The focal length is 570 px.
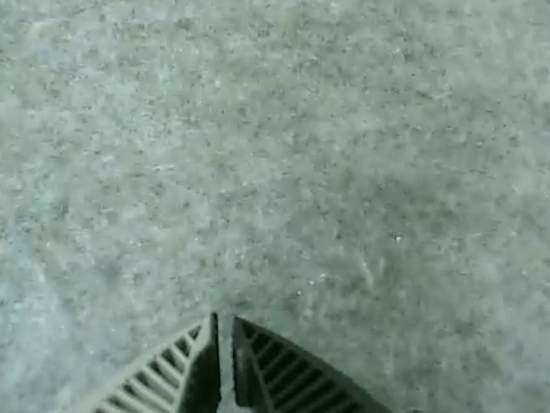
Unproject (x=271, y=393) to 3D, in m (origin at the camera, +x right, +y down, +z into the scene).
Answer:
(-0.001, 0.033, 0.100)

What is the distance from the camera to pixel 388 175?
15.8 centimetres

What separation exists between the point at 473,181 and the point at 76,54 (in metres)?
0.117

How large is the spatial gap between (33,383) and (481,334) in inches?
4.43

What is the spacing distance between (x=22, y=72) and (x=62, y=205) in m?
0.041

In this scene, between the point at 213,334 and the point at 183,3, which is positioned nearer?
the point at 213,334

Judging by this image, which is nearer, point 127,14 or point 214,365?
point 214,365

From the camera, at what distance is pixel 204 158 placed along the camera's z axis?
0.513 feet

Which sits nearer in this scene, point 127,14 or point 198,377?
point 198,377

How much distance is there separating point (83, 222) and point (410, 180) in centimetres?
8.9

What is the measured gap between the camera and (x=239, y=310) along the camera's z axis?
0.475 feet

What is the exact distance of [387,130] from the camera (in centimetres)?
16.2

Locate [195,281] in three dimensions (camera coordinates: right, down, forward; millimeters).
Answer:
(-20, 19, 146)

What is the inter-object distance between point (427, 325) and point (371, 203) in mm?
35

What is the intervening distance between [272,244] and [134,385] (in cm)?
6.0

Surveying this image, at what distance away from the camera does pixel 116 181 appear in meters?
0.153

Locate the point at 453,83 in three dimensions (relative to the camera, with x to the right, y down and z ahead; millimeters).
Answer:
(52, -35, 168)

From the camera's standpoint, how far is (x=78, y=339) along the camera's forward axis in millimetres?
140

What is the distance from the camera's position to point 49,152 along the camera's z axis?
154 millimetres

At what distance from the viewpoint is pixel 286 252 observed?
0.150m

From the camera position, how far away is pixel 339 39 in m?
0.169
